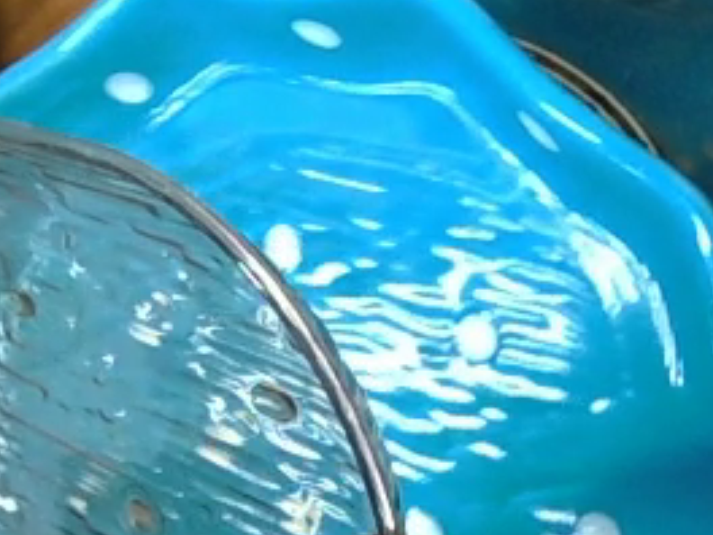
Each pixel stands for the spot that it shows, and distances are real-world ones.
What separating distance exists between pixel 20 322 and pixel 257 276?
0.187 ft

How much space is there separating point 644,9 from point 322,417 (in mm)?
82

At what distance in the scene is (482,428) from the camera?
6.55 inches

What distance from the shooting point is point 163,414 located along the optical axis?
0.554 feet

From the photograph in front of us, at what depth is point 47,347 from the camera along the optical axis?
0.181 m

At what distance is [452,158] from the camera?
0.542ft

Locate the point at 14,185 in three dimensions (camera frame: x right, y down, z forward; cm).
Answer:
(-5.3, -1.2, 17.1)

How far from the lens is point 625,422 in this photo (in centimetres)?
15.3

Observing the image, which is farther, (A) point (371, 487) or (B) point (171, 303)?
(B) point (171, 303)

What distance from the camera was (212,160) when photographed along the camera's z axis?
0.639 feet

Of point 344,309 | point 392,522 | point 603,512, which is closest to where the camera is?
point 392,522

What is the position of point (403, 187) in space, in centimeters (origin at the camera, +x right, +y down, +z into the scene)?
(0.8, -1.2, 17.2)

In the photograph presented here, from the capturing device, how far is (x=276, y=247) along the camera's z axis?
189mm

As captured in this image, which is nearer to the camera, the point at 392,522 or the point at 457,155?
the point at 392,522

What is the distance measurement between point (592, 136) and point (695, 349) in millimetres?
31

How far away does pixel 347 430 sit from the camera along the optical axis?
0.455ft

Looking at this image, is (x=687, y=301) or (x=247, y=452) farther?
(x=247, y=452)

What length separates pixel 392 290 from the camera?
17.5cm

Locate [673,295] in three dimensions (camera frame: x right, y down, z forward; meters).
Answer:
(0.043, 0.004, 0.142)

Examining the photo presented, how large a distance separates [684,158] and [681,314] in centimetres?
5.4

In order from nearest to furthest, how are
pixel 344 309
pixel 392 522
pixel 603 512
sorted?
pixel 392 522 < pixel 603 512 < pixel 344 309

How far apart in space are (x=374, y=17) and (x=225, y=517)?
0.079m
